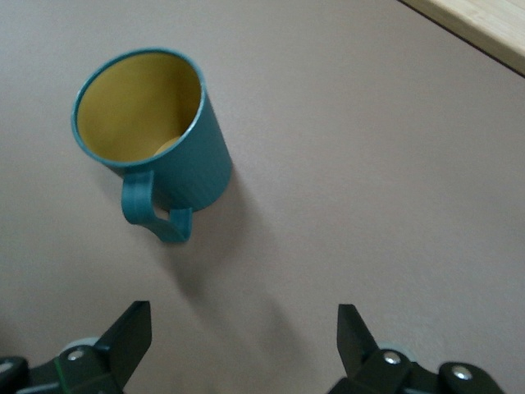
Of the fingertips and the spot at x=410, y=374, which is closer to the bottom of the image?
the spot at x=410, y=374
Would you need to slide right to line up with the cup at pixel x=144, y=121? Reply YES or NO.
NO
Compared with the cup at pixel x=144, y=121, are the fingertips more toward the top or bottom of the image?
bottom
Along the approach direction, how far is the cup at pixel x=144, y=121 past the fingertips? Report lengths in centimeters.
9.0 cm
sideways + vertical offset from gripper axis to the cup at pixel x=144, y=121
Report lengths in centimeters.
8.2 cm to the left / 11.6 cm up
